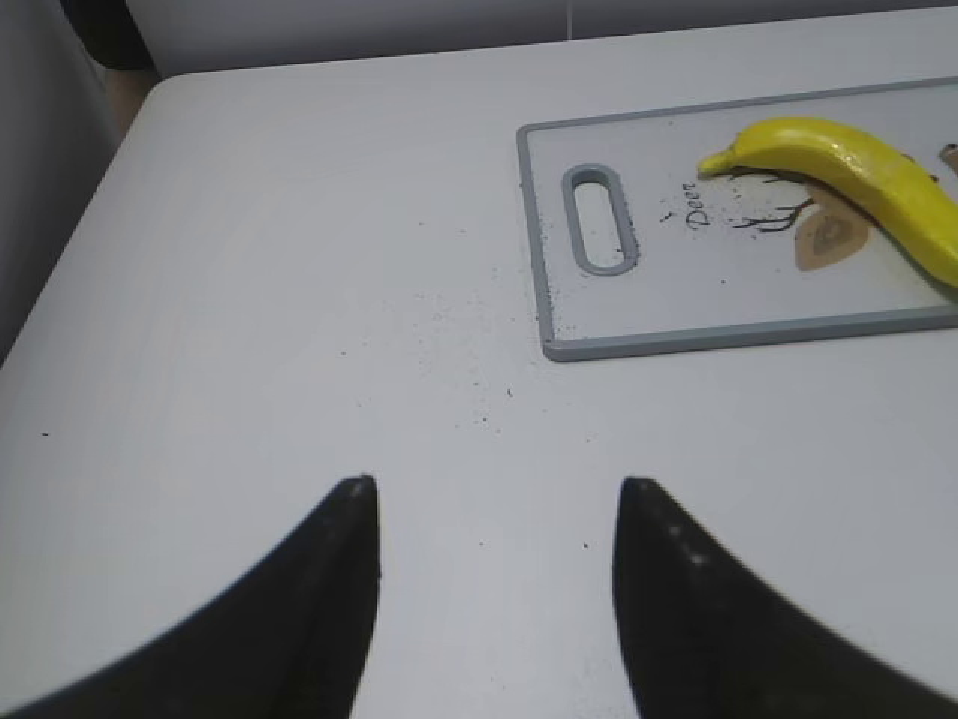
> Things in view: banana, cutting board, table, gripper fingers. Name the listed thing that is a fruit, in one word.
Banana
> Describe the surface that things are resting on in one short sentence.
It is a plain white tabletop with small dark specks scattered on it.
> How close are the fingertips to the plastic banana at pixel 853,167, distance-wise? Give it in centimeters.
42.7 cm
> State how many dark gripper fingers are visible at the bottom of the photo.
Two gripper fingers
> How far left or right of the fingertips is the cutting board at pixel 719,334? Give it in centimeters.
12.9 cm right
